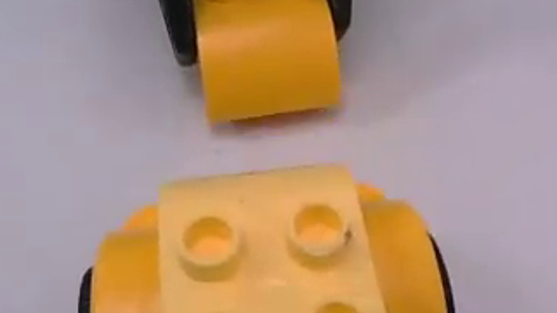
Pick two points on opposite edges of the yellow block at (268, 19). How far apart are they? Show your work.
Actual span ≈ 3.1 cm
Edges: (196, 29), (328, 11)
Apparent span = √((328 - 196)² + (29 - 11)²) = 133 px
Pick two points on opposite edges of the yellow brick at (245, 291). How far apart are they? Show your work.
Actual span ≈ 3.1 cm
Edges: (162, 303), (373, 273)
Apparent span = √((373 - 162)² + (303 - 273)²) = 213 px
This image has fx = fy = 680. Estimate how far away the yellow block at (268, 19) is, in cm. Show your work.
Depth = focal length × actual span / apparent span = 680 × 3.1 / 133 = 15.8 cm
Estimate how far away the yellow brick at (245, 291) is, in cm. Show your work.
Depth = focal length × actual span / apparent span = 680 × 3.1 / 213 = 9.9 cm
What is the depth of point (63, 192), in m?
0.157
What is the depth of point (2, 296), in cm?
14.1
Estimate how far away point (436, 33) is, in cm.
19.2
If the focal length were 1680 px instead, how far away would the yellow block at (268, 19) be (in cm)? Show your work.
Depth = focal length × actual span / apparent span = 1680 × 3.1 / 133 = 39.2 cm
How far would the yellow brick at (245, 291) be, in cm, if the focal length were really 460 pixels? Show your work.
Depth = focal length × actual span / apparent span = 460 × 3.1 / 213 = 6.7 cm
